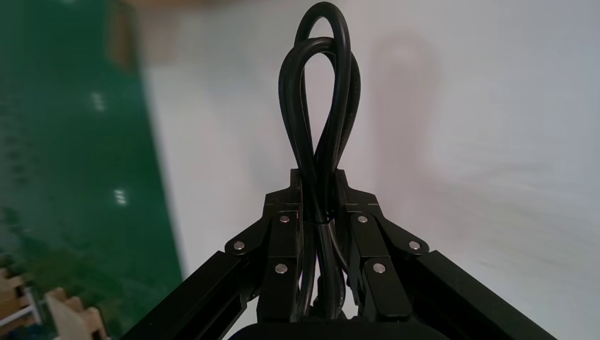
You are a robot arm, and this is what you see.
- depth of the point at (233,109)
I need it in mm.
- Roughly 282mm.
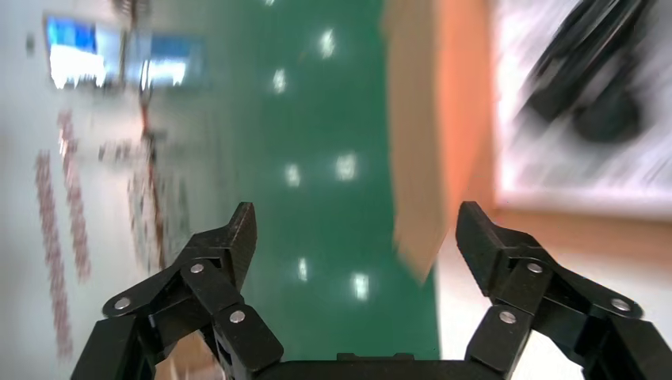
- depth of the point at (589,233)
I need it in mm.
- Roughly 225mm.
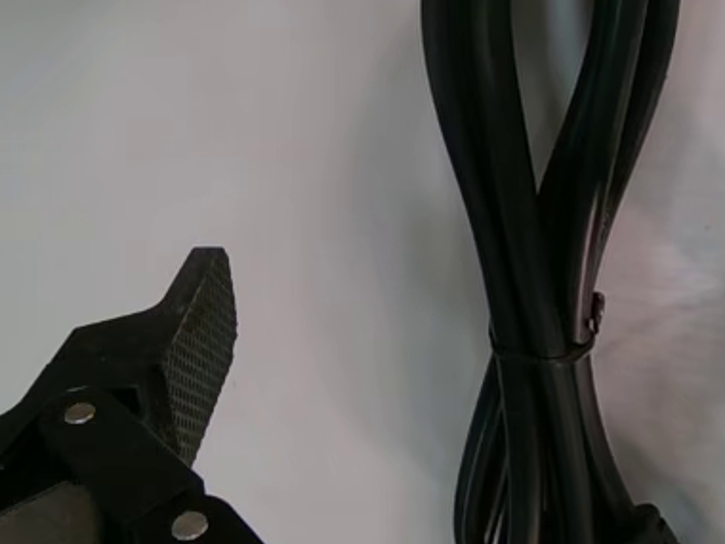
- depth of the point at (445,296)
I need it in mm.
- Roughly 203mm.
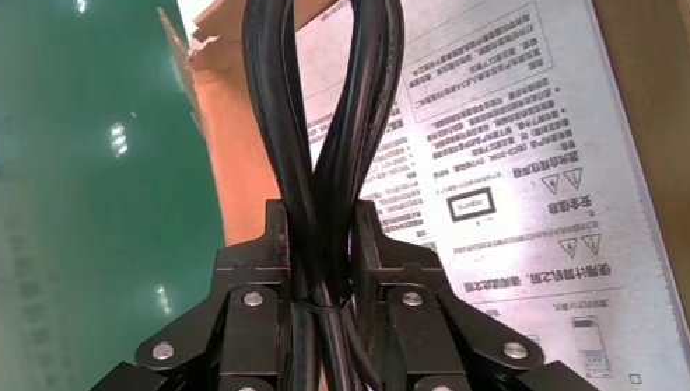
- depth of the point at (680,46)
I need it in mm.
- Roughly 181mm.
